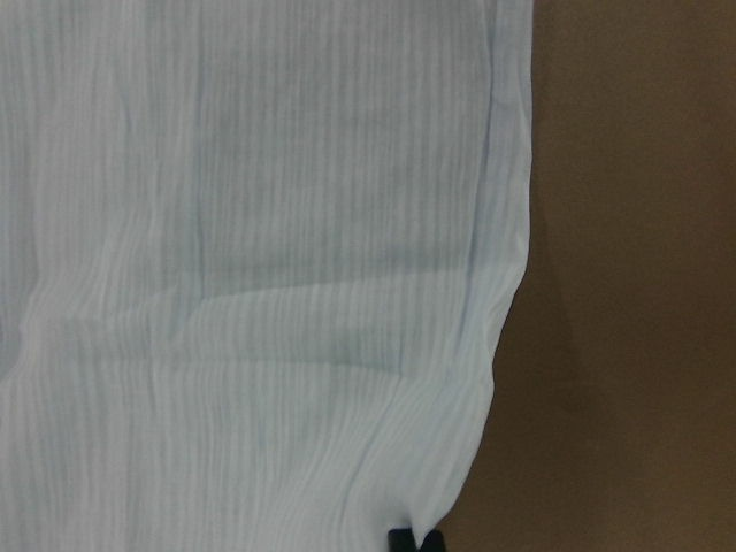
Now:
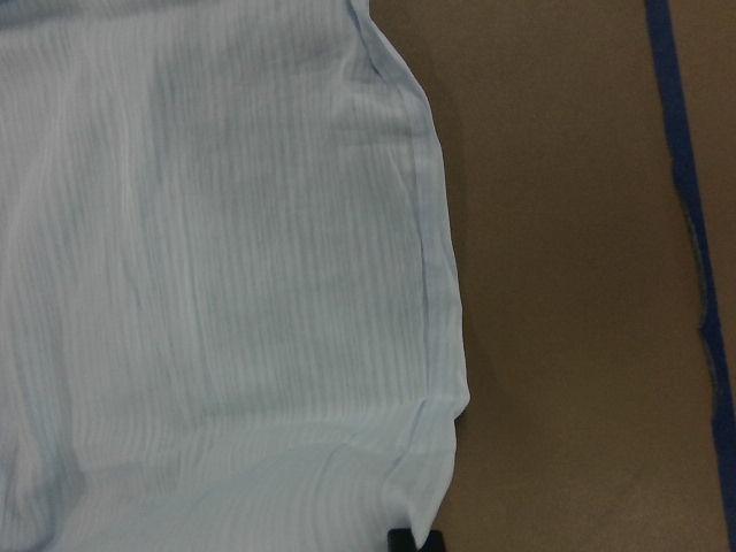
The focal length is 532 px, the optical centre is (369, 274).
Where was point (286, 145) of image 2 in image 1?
out of view
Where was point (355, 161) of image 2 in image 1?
out of view
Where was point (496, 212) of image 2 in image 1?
[584, 47]
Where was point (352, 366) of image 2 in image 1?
[382, 221]
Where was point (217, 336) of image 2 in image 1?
[217, 172]
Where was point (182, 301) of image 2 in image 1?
[178, 127]
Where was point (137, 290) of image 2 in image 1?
[125, 109]
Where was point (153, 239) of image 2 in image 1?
[155, 49]
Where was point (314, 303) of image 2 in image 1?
[344, 140]
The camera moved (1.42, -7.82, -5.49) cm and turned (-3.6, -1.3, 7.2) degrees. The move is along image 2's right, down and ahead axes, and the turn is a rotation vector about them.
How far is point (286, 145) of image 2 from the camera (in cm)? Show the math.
Same point in image 1: out of view, so can't triangulate
Depth by eye ≈ 25.9 cm
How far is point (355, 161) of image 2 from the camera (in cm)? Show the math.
Same point in image 1: out of view, so can't triangulate
Depth by eye ≈ 25.3 cm
